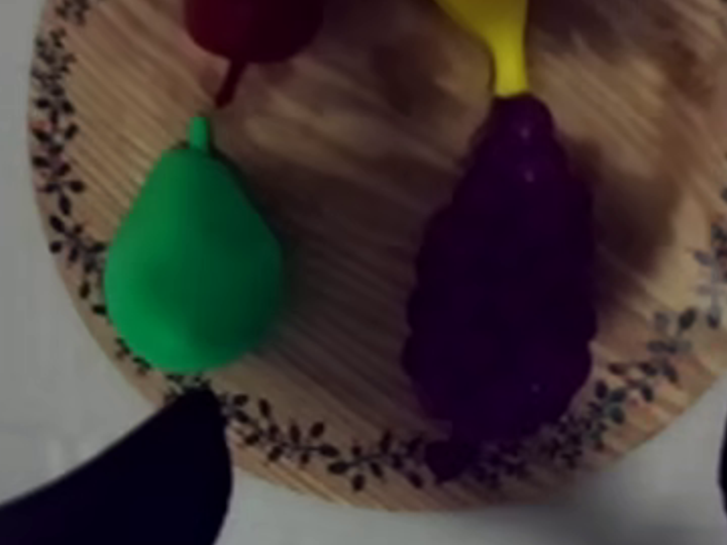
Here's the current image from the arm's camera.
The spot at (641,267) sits 0.253 metres from the camera.
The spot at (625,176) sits 0.249 metres from the camera.
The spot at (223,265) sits 0.258 metres from the camera.
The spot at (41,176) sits 0.313 metres from the camera.
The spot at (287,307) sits 0.300 metres from the camera.
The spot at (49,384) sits 0.341 metres from the camera.
